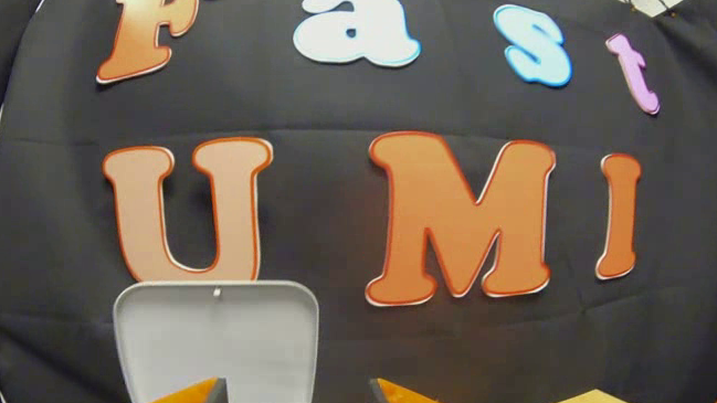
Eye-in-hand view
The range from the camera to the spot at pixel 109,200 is 0.57m.
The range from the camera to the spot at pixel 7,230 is 0.47m.
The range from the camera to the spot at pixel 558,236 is 0.65m.
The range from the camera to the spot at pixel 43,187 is 0.51m.
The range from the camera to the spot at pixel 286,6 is 0.67m.
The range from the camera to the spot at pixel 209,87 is 0.61m.
